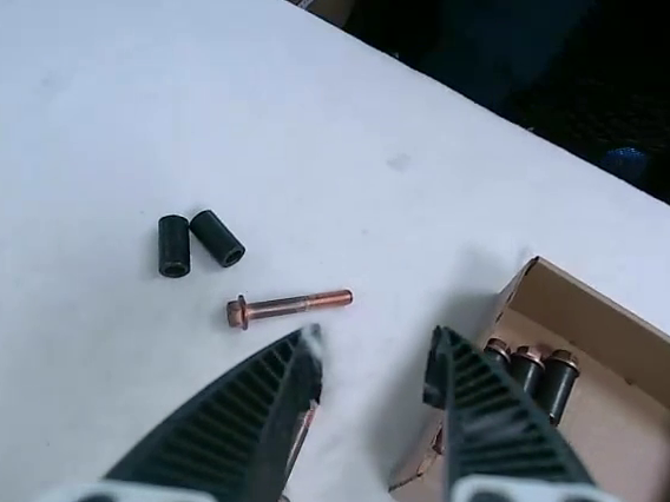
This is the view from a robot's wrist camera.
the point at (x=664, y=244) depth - 351 mm
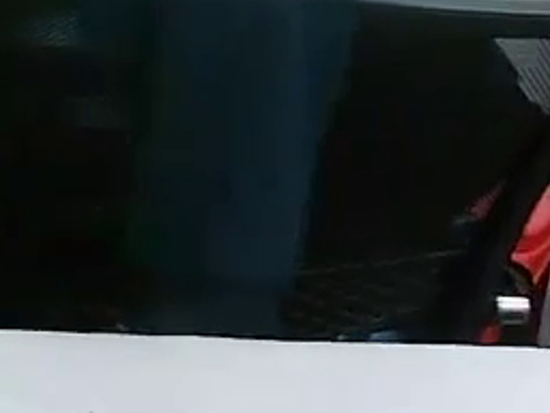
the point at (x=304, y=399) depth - 478 mm
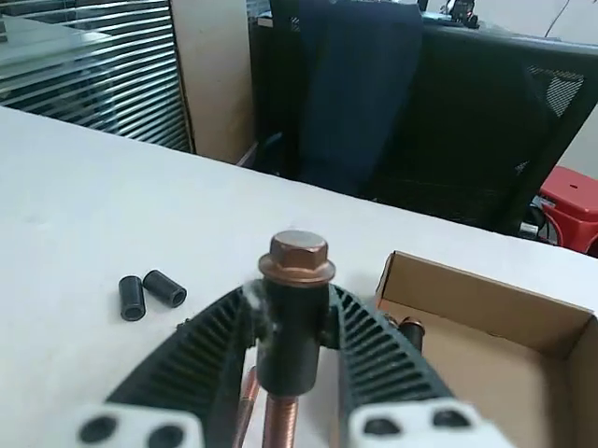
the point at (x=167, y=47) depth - 1012 mm
